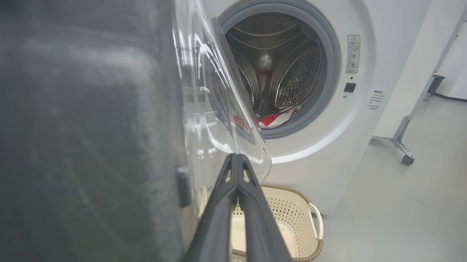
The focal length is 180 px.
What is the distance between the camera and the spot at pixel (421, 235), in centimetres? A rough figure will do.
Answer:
58 cm.
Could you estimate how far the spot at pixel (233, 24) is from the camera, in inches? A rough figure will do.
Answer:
14 in.
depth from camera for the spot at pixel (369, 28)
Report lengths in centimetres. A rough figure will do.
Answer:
33 cm.
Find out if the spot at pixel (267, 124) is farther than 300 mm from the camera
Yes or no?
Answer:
Yes.
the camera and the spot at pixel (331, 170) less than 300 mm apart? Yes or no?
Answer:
No.
